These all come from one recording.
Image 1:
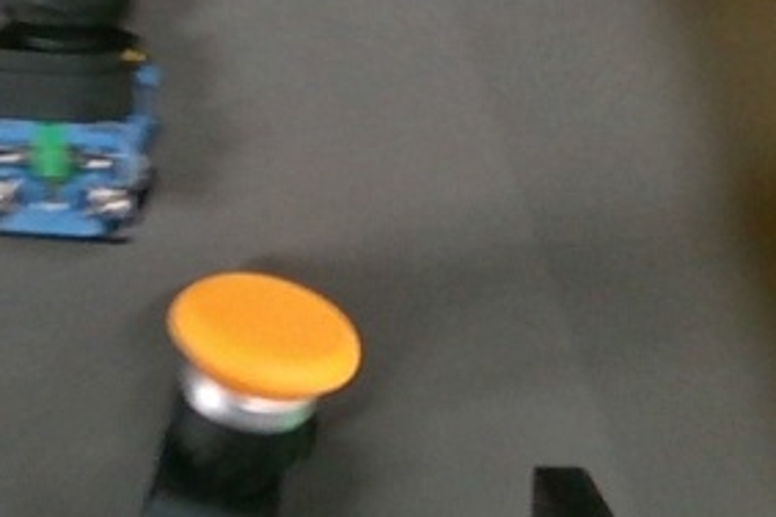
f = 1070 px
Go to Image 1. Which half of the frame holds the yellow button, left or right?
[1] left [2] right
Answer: 1
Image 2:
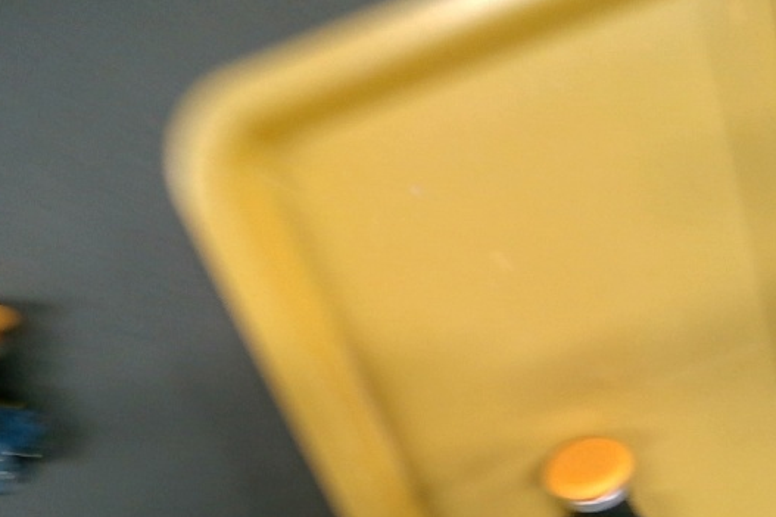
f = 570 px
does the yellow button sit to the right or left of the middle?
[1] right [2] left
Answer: 1
